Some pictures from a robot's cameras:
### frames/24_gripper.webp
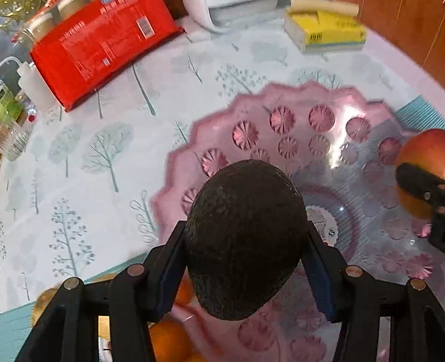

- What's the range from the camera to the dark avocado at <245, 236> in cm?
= 9.0
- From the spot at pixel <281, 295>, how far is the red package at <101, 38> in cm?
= 47.8
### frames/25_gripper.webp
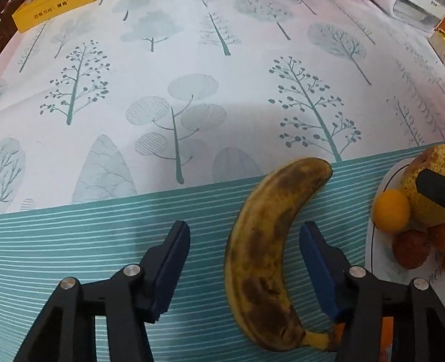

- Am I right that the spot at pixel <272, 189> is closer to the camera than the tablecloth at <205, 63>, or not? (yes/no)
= Yes.
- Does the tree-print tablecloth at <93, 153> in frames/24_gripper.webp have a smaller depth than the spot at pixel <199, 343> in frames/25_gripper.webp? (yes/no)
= No.
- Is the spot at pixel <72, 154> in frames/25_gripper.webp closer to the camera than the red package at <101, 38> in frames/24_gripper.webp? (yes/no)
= Yes.
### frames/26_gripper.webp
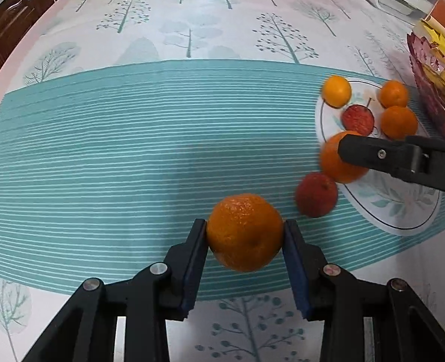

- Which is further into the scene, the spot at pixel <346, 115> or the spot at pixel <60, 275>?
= spot at pixel <346, 115>
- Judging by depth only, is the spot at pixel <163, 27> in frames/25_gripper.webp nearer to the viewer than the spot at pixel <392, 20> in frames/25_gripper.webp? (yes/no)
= Yes.
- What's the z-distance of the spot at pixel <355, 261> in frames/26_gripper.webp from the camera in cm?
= 16.2
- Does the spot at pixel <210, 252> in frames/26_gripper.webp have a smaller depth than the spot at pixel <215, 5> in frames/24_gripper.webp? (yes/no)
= Yes.
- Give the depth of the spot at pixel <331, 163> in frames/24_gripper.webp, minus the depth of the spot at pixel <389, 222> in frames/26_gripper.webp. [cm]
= 5.6
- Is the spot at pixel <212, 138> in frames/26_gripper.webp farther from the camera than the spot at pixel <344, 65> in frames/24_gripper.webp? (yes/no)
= No.
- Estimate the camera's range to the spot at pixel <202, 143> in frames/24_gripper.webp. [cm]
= 21.2
